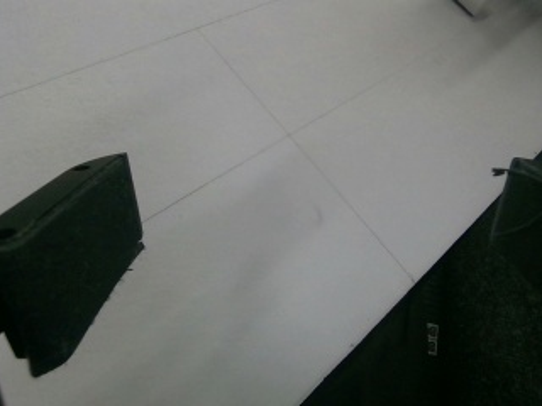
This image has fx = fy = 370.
From the lens, the spot at pixel (336, 104) is about 9 inches away.
Between the spot at pixel (361, 163) and the spot at pixel (346, 388), the one that comes first in depth is the spot at pixel (346, 388).
From the camera's viewpoint, the farther of the spot at pixel (104, 44) and the spot at pixel (387, 29) is the spot at pixel (387, 29).
Of the spot at pixel (148, 381) and the spot at pixel (490, 351), the one with the larger depth is the spot at pixel (490, 351).
Going straight from the spot at pixel (346, 388) to the spot at pixel (361, 163) covers 5 inches.
